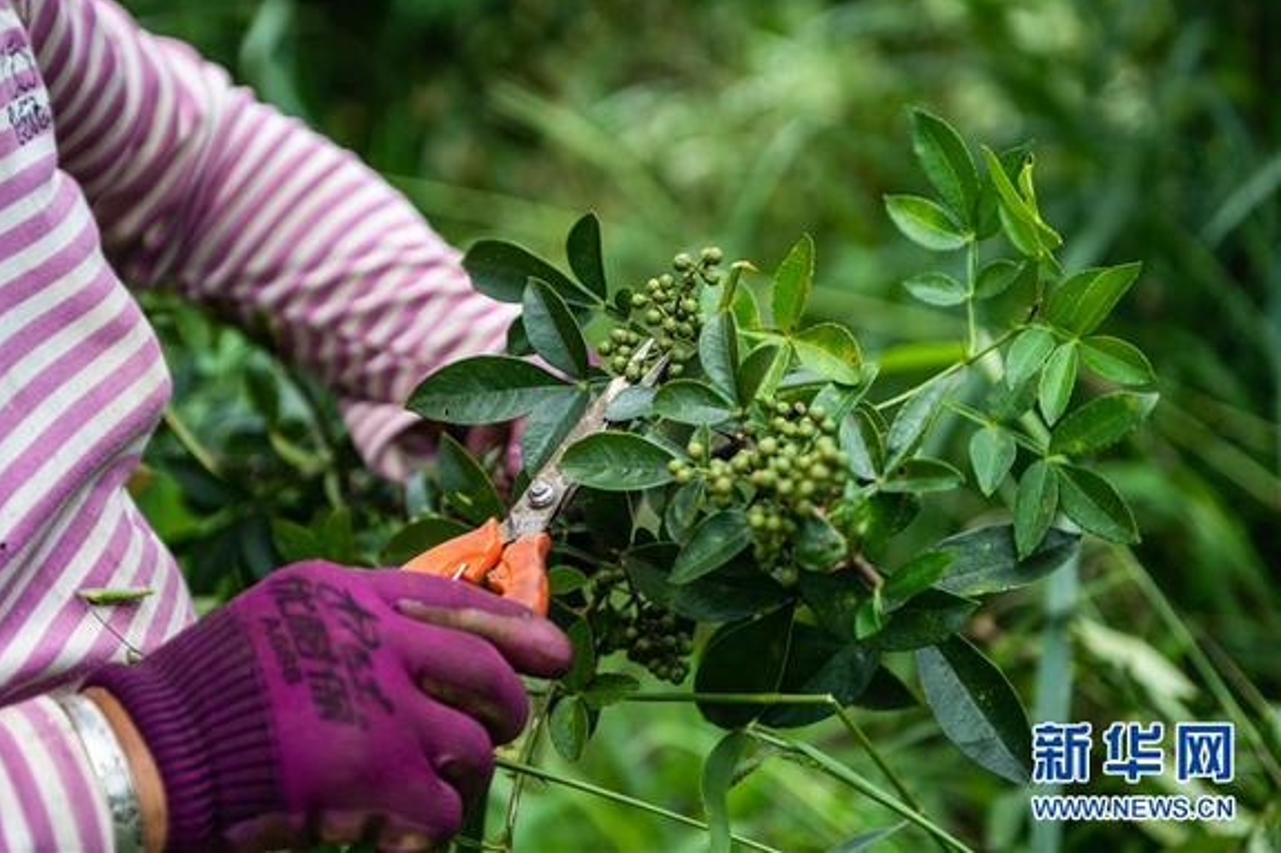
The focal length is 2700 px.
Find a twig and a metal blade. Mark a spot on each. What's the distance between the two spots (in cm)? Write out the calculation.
Twig: pixel (785, 702), depth ≈ 108.2 cm
Metal blade: pixel (551, 473), depth ≈ 108.4 cm
Gap across the image ≈ 13.1 cm
Depth gap = 108.4 - 108.2 = 0.2 cm
Distance = √(gap across the image² + depth gap²) = √(13.1² + 0.2²) = 13.1 cm
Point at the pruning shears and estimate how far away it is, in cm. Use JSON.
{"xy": [529, 515], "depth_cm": 108.3}
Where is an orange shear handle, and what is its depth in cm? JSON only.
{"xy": [493, 564], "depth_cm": 106.1}
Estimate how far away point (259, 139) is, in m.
1.367
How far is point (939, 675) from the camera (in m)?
1.075
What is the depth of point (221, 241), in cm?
136.6
